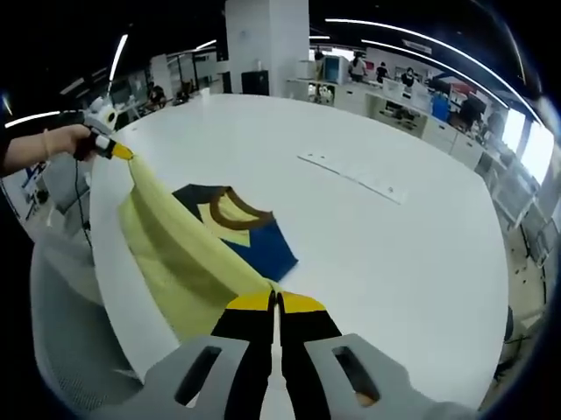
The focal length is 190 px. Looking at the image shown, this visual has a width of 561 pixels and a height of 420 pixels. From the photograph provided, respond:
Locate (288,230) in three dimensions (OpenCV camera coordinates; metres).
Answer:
(0.021, 0.034, 0.314)

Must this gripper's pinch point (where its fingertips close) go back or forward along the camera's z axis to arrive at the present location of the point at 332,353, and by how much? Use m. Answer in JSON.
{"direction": "back", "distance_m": 0.073}

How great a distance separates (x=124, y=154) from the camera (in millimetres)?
267

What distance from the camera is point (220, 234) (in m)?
0.301

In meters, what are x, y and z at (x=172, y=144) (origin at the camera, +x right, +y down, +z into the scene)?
(-0.406, -0.256, 0.609)

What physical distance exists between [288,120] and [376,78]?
21.190 feet

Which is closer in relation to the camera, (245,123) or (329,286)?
(329,286)

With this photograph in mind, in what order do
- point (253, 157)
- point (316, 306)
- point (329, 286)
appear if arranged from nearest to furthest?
1. point (316, 306)
2. point (329, 286)
3. point (253, 157)

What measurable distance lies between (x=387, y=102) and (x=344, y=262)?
15.782ft

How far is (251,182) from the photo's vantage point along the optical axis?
0.410 meters

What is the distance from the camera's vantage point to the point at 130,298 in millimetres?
213

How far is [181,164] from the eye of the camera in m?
0.494

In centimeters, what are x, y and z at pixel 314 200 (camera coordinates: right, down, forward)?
(7.5, -1.9, 36.4)

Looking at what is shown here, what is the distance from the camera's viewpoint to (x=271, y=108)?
86.1 centimetres

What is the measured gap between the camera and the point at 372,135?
61.6 centimetres

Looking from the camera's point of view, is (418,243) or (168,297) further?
(418,243)

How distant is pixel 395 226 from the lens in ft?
1.009

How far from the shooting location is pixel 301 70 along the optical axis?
2.033 metres

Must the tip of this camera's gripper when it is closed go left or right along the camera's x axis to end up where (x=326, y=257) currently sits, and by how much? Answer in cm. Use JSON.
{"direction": "right", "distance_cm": 6.6}

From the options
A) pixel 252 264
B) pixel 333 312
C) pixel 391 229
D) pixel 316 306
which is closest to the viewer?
pixel 316 306

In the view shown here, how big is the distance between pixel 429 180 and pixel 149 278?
718 millimetres

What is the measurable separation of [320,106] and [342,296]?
38.48 inches

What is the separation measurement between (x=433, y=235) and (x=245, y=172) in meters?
0.453

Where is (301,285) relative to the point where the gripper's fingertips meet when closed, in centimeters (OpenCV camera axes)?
(2.4, 5.0, 11.6)

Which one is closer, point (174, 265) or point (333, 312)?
point (333, 312)

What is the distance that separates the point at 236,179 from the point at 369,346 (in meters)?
0.410

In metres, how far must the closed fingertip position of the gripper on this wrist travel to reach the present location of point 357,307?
0.152
